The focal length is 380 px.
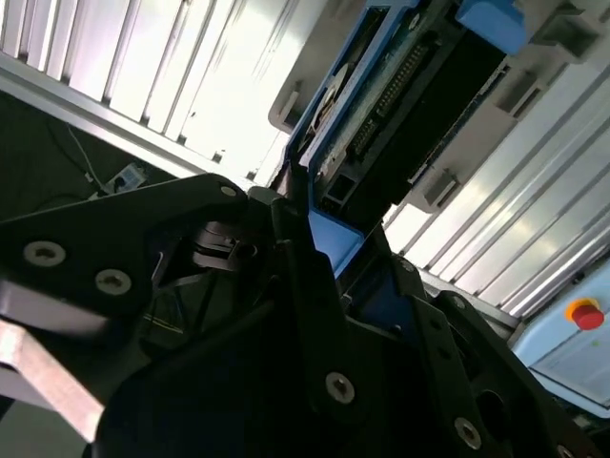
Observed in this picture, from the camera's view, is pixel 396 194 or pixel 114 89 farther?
pixel 114 89

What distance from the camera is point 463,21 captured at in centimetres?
8.9

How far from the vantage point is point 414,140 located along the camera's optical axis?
107 mm

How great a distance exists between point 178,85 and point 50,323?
34.6 cm

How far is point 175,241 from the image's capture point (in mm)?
99

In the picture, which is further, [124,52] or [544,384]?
[544,384]

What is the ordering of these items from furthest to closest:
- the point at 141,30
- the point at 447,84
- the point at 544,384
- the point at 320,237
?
1. the point at 544,384
2. the point at 141,30
3. the point at 320,237
4. the point at 447,84

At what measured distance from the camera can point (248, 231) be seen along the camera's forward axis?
107mm

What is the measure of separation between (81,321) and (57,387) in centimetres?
1.2

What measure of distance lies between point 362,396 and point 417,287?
59 mm

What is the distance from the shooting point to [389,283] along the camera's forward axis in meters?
0.116

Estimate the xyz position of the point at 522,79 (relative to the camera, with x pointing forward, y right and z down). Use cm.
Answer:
(34.1, 20.0, -13.4)

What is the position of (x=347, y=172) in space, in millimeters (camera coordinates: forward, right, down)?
(115, 13, -17)

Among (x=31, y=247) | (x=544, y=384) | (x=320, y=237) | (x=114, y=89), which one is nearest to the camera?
(x=31, y=247)

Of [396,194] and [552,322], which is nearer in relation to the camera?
[396,194]

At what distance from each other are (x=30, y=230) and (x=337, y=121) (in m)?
0.102

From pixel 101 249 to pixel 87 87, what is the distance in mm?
367

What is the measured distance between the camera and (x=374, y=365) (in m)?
0.081

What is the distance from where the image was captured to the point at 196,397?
0.060 metres

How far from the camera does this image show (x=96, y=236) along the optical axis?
7.2 centimetres

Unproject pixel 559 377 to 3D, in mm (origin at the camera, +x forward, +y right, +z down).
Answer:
(508, 349, 204)

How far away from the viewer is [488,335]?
0.350ft

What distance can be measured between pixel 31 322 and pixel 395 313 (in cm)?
8.4
